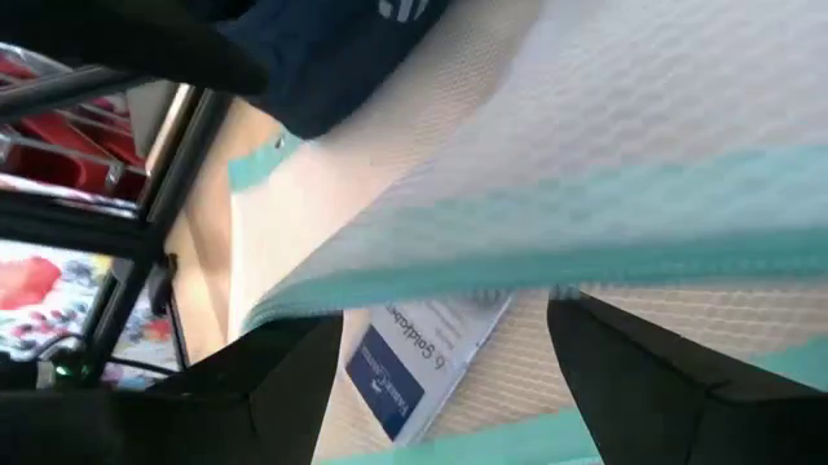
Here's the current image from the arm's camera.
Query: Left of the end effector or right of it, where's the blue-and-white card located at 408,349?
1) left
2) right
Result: 1)
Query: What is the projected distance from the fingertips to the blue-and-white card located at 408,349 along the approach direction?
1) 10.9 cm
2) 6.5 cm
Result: 2)
